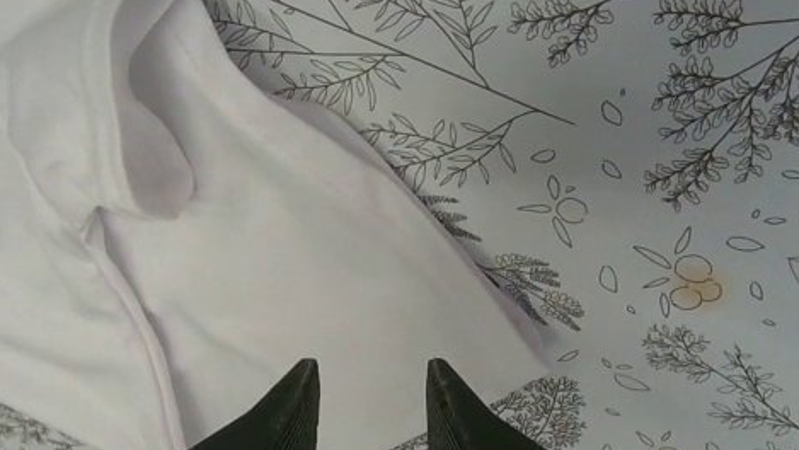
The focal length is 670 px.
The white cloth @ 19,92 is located 14.9 cm from the end effector's fingertips.
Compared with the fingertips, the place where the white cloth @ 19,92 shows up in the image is higher.
